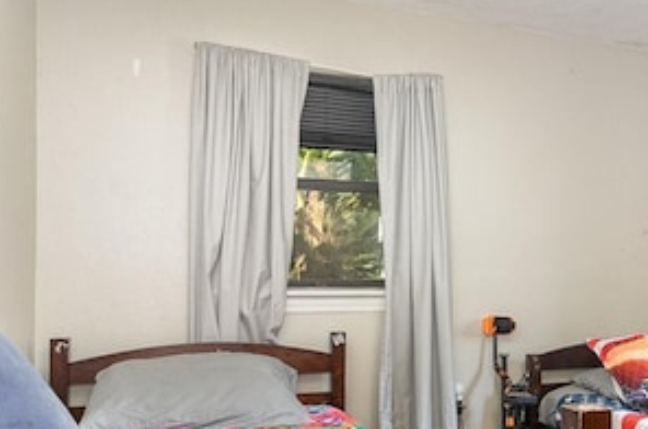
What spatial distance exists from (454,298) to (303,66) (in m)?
1.28

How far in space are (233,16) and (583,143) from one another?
6.05 ft

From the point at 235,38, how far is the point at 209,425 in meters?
1.71

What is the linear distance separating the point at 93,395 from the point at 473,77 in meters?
2.25

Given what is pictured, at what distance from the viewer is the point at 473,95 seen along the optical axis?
128 inches

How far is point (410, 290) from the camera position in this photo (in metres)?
2.96

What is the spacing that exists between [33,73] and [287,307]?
52.6 inches

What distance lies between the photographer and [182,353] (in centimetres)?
276

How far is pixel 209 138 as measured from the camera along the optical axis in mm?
2966

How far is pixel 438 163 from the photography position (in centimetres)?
308

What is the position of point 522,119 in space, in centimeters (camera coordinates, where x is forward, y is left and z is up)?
(329, -105, 50)

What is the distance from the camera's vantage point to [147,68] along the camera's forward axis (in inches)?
119

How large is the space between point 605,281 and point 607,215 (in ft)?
1.20

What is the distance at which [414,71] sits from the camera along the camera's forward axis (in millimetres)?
3222

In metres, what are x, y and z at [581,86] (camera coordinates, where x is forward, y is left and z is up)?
(3.37, -1.40, 0.70)

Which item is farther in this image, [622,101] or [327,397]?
[622,101]

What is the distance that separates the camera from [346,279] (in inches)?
122

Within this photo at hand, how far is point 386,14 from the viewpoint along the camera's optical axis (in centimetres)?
325

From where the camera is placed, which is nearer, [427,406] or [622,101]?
[427,406]

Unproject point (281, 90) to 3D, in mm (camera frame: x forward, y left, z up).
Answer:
(3051, 158, 532)

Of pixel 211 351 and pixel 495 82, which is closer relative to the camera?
pixel 211 351
